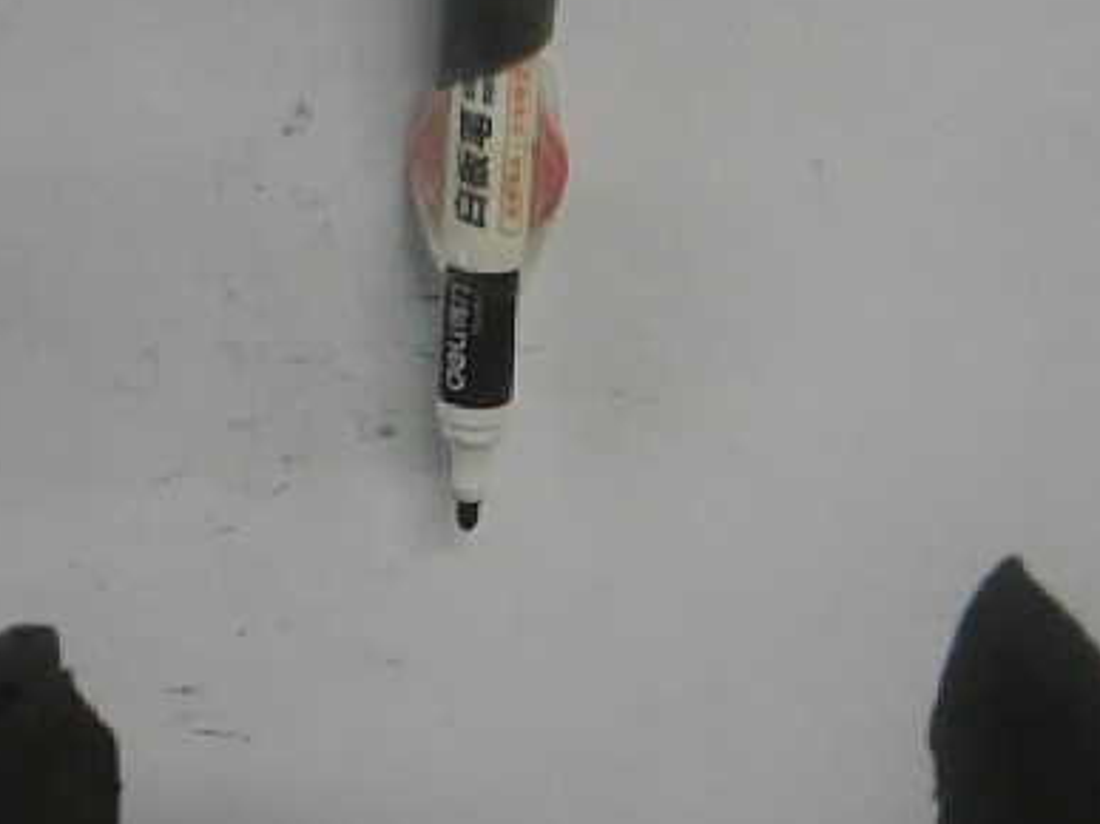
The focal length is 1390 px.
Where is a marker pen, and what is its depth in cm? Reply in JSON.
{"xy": [487, 152], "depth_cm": 24.6}
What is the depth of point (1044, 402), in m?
0.290
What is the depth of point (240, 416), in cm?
29.3
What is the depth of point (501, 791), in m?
0.326
